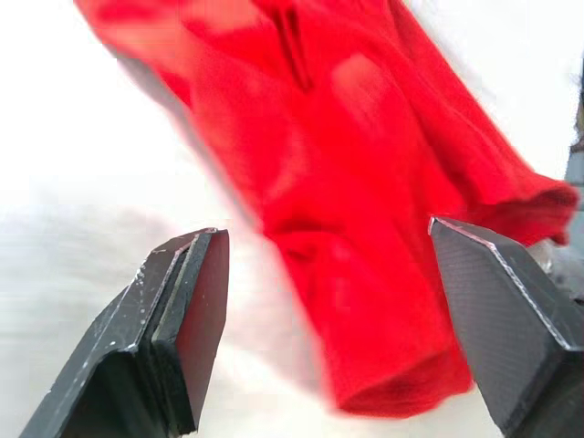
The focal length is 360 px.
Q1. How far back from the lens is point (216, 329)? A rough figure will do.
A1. Around 0.08 m.

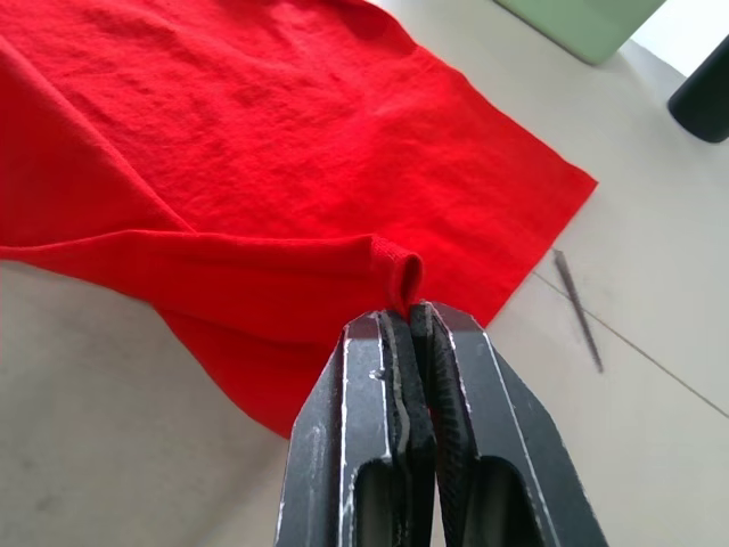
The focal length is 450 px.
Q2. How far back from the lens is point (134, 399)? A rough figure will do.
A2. Around 0.13 m.

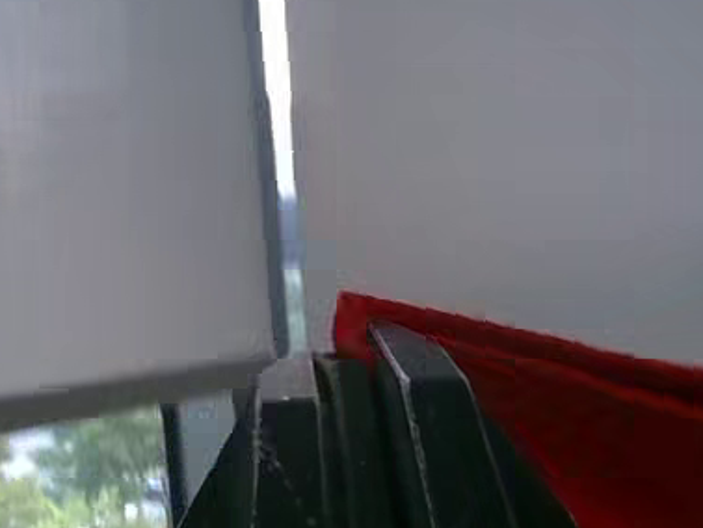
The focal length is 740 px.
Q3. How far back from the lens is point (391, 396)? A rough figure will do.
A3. Around 0.08 m.

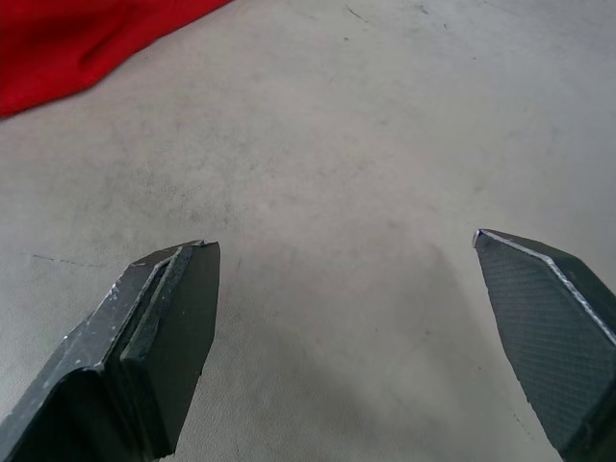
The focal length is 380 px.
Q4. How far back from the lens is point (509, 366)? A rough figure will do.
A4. Around 0.10 m.

